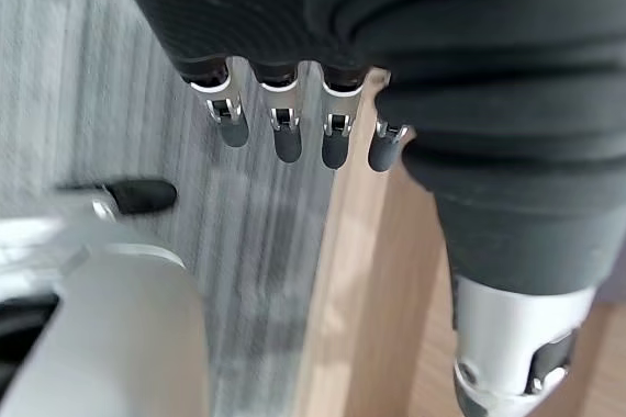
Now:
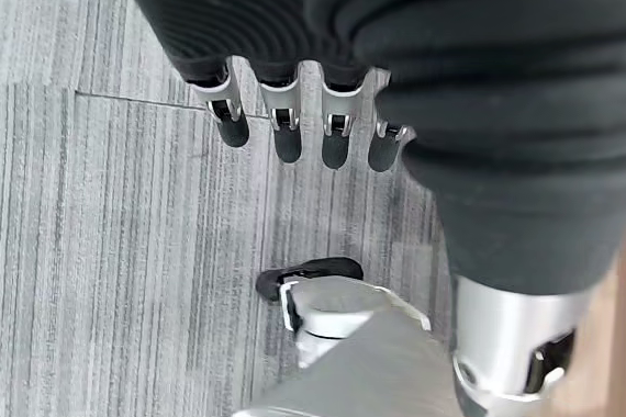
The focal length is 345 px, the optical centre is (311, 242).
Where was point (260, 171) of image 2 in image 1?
[53, 64]
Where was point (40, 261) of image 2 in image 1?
out of view
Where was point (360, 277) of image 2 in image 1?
[172, 195]
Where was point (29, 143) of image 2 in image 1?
out of view
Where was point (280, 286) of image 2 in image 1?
[75, 196]
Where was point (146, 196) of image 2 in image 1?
out of view
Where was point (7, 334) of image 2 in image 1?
out of view
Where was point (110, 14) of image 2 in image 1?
out of view
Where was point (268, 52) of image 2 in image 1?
on the gripper
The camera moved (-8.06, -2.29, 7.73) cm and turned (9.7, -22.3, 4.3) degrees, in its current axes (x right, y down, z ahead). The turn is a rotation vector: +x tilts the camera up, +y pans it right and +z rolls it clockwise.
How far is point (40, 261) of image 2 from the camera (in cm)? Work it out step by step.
In image 1: out of view, so can't triangulate
Depth by eye: about 56.0 cm
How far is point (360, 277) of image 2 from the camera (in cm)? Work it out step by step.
In image 1: (172, 195)
Lens distortion: small
With the camera's turn undone = (172, 195) rotated by (-9.7, 22.3, -4.3) degrees = (313, 260)
Disparity in x = 313 - 360 = -47 px
Pixels from centre = 313 - 311 = 2 px
Depth = (focal length * move right - pixels from centre * move ahead) / disparity = (345 * (-8.06) - 2 * 7.73) / (-47) = (-2780.7 - 15.46) / (-47) = -2796.16 / (-47) = 59.5 cm
